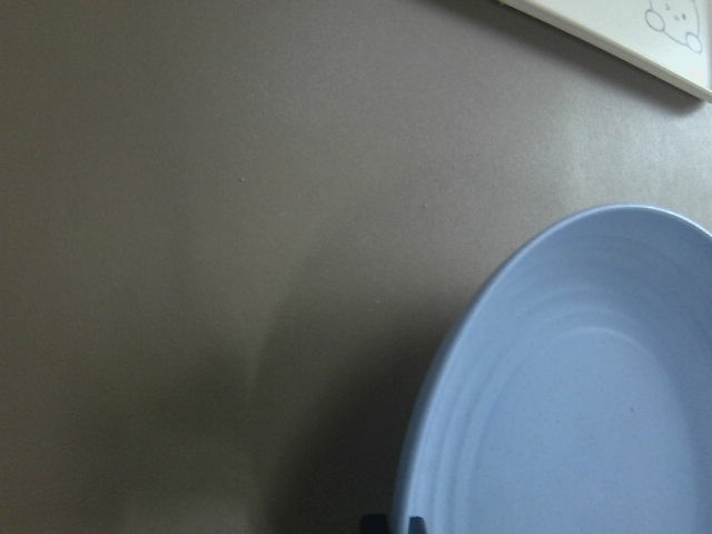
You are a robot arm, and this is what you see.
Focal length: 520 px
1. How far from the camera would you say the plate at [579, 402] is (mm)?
Maybe 208 mm.
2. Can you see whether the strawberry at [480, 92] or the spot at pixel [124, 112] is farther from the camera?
I don't see the strawberry anywhere in the frame.
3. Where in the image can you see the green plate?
I don't see a green plate.
